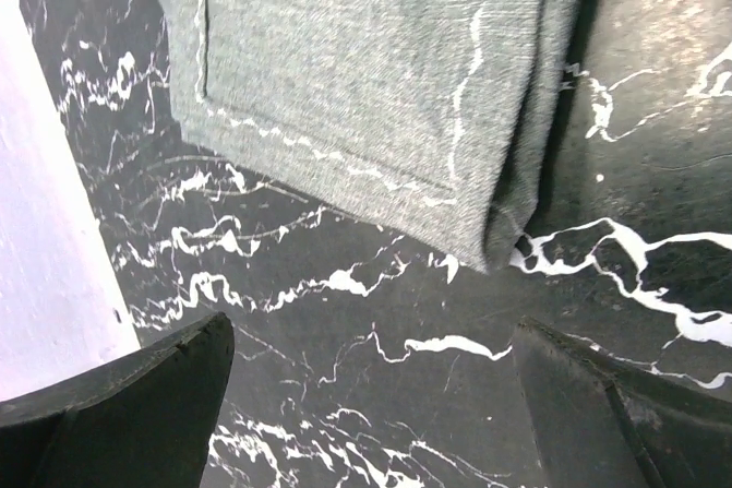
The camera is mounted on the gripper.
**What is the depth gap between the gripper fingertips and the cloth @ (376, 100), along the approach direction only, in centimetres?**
Estimated 10.2cm.

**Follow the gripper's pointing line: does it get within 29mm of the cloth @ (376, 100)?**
yes

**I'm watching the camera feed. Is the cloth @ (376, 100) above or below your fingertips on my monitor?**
In the image, the cloth @ (376, 100) is above the fingertips.

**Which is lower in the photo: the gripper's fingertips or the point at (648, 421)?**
The point at (648, 421) is lower in the photo.

